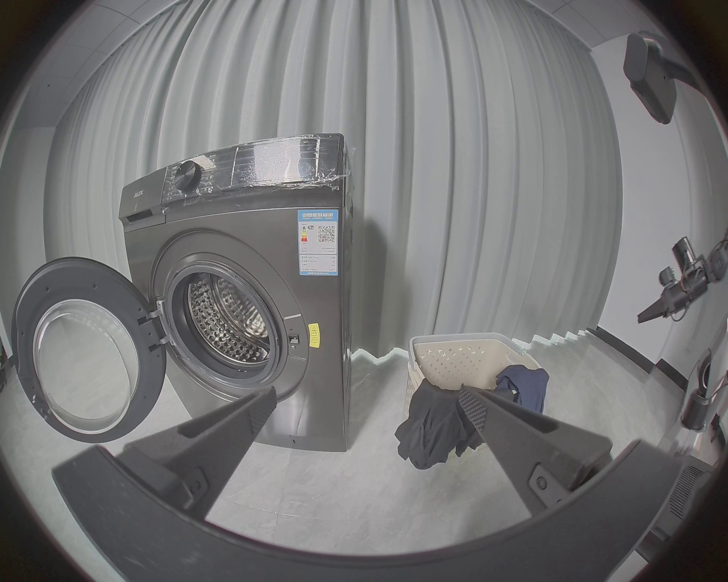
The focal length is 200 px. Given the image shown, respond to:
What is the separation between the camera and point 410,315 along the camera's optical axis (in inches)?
39.83

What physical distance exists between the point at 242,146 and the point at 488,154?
106.9 cm

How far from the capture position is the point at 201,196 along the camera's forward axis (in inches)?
10.81

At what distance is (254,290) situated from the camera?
352 mm

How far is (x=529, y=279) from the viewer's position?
38.90 inches

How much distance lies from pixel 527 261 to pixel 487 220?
0.34 meters

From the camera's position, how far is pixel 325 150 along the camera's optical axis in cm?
26.7

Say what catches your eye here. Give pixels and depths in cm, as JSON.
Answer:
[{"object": "blue label", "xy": [319, 243], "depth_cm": 31.7}, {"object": "yellow sticker", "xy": [314, 333], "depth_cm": 37.2}]

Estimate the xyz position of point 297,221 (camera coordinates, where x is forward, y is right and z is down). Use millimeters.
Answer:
(304, -108, -114)

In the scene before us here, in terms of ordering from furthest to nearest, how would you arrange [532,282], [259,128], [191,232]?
1. [532,282]
2. [259,128]
3. [191,232]

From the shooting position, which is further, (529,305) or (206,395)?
(529,305)

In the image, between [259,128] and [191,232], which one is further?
[259,128]

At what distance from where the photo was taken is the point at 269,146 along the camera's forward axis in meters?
0.26

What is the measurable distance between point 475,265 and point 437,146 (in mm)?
584

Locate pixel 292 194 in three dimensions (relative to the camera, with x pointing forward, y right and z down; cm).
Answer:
(28.6, -11.4, -15.5)

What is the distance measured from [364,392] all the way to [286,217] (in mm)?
783

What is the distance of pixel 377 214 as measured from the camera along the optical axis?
0.82 meters

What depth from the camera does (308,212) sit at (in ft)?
0.98
